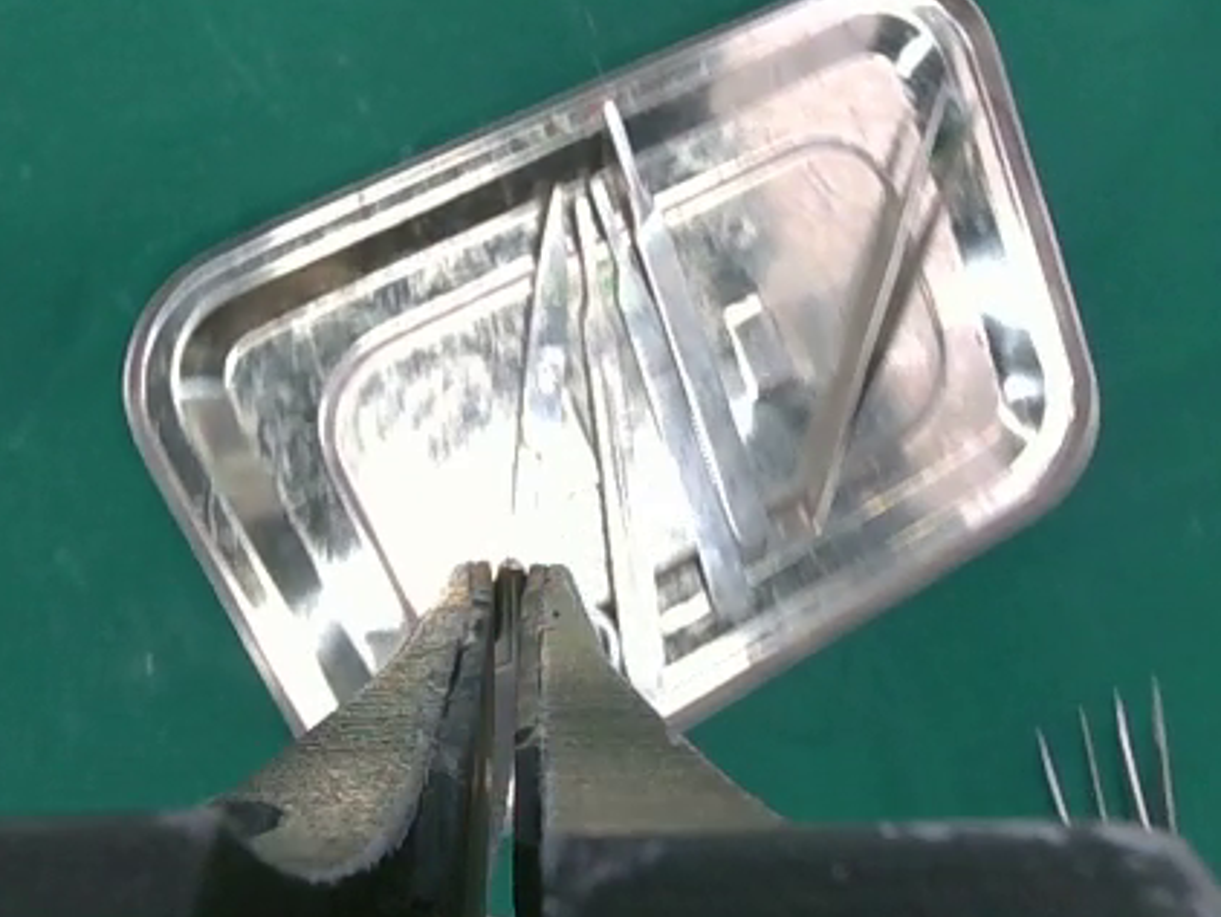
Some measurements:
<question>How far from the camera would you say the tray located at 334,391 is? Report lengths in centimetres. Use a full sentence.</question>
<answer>From the viewpoint of this photo, the tray located at 334,391 is 27.7 centimetres away.</answer>
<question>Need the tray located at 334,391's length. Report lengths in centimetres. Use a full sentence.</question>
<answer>The longest measurement of the tray located at 334,391 is around 25.5 centimetres.</answer>
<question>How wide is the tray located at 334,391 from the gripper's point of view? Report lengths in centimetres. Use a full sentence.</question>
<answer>The span of the tray located at 334,391 from edge to edge is 17.1 centimetres.</answer>
